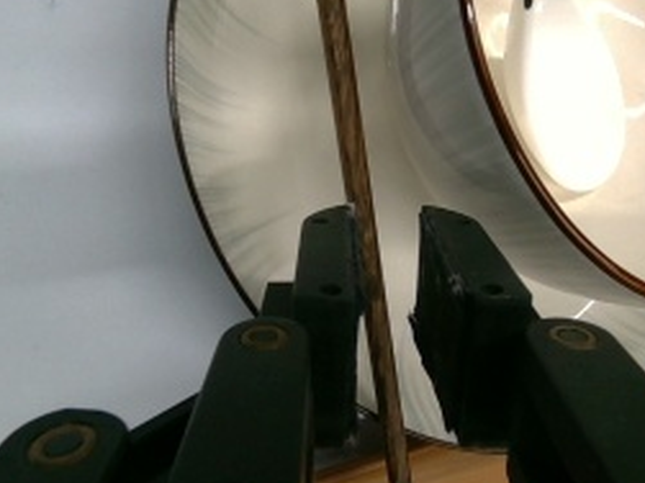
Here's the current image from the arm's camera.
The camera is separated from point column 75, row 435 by 6.1 cm.
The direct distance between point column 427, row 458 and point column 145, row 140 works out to 11.2 cm.
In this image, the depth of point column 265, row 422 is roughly 5.8 cm.
